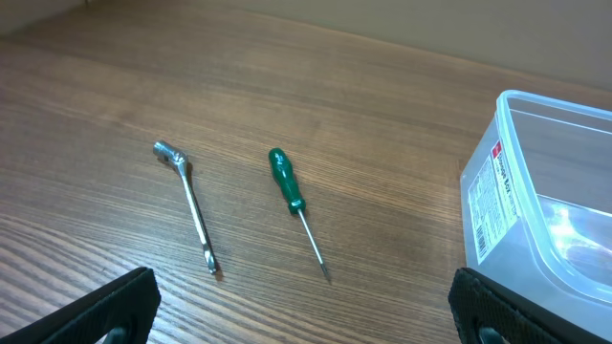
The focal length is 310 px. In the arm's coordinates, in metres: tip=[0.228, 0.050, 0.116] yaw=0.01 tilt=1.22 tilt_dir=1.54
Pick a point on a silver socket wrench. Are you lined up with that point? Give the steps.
Silver socket wrench: at (191, 207)
Where the gripper would land if it went straight down: below the picture
Offset right in the picture ≈ -0.084 m
Offset up in the picture ≈ 0.118 m
Picture right, in the arm's axes = (cos(yaw), sin(yaw)) = (cos(0.01), sin(0.01)) = (1.000, 0.010)
Picture up, in the arm's axes = (-sin(yaw), cos(yaw)) = (-0.010, 1.000)
Move = offset right · picture right + offset up · picture up = -0.084 · (1.000, 0.010) + 0.118 · (-0.010, 1.000) = (-0.085, 0.117) m
New position = tip + move = (0.228, 0.050) + (-0.085, 0.117) = (0.143, 0.167) m
Length of the move = √((-0.085)² + 0.117²) = 0.145 m
Lined up (within 0.02 m)? 0.145 ≥ 0.02, so no
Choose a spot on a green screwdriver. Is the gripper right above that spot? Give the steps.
Green screwdriver: at (295, 203)
Where the gripper would land if it went straight down: below the picture
Offset right in the picture ≈ 0.004 m
Offset up in the picture ≈ 0.125 m
Picture right, in the arm's axes = (cos(yaw), sin(yaw)) = (cos(0.01), sin(0.01)) = (1.000, 0.010)
Picture up, in the arm's axes = (-sin(yaw), cos(yaw)) = (-0.010, 1.000)
Move = offset right · picture right + offset up · picture up = 0.004 · (1.000, 0.010) + 0.125 · (-0.010, 1.000) = (0.003, 0.125) m
New position = tip + move = (0.228, 0.050) + (0.003, 0.125) = (0.231, 0.175) m
Length of the move = √(0.003² + 0.125²) = 0.125 m
Lined up (within 0.02 m)? 0.125 ≥ 0.02, so no
